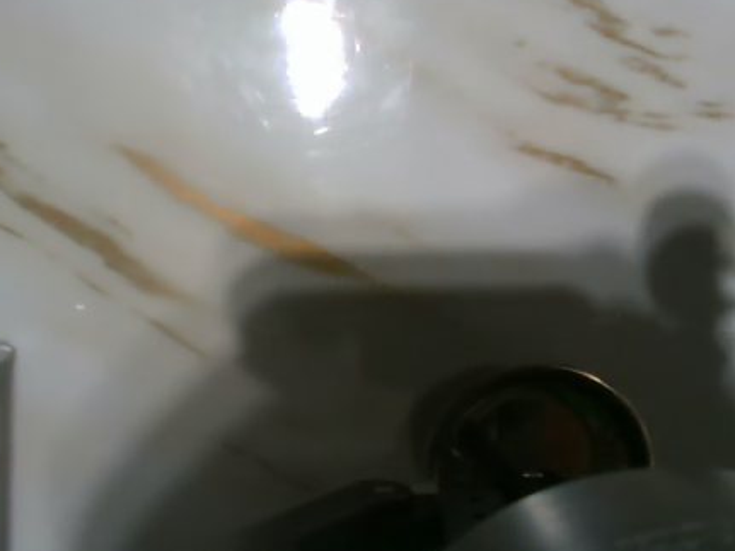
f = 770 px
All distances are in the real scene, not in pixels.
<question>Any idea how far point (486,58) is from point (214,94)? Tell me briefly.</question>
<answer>Best guess: 0.071 metres.</answer>
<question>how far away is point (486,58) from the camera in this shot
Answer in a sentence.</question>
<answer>That's 0.203 metres.</answer>
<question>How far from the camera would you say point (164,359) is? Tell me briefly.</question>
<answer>Approximately 0.205 metres.</answer>
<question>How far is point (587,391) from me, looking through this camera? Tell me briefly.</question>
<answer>Roughly 0.213 metres from the viewpoint.</answer>
